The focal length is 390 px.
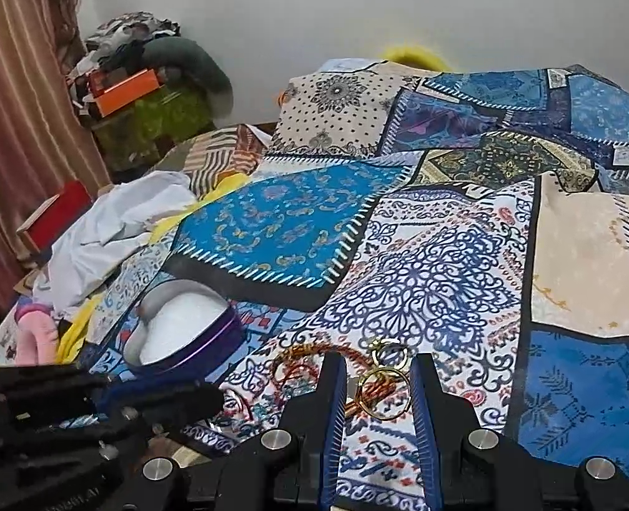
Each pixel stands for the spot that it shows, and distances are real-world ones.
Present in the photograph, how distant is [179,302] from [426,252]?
0.703 ft

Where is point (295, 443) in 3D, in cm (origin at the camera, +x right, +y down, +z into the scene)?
(-0.5, 4.1, 7.7)

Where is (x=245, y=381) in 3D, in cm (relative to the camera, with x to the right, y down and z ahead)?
(-4.4, 7.6, 22.7)

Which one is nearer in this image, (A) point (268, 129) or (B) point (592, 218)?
(B) point (592, 218)

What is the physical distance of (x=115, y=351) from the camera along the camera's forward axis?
0.34 metres

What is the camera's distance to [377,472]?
15.1cm

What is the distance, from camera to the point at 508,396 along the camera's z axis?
6.74 inches

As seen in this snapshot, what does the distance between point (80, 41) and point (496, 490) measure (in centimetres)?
247.0

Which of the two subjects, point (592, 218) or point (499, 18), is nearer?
point (592, 218)

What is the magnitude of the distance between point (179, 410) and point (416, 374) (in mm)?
105

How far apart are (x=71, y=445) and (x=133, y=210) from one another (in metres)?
0.91

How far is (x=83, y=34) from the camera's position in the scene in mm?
1652

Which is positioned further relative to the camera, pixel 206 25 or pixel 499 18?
pixel 206 25

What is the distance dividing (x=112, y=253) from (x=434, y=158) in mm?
674

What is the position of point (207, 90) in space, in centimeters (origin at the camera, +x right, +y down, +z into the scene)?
(-54.4, -80.1, 173.1)

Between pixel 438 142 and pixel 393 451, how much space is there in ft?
1.93

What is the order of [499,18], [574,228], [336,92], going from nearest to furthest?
[574,228] < [336,92] < [499,18]

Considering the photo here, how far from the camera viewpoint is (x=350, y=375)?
21.3cm

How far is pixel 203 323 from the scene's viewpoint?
0.30m

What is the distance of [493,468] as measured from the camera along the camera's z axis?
0.06m

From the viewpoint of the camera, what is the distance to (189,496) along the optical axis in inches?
2.59

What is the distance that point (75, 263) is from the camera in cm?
77.1

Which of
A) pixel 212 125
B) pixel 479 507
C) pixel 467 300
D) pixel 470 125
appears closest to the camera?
pixel 479 507
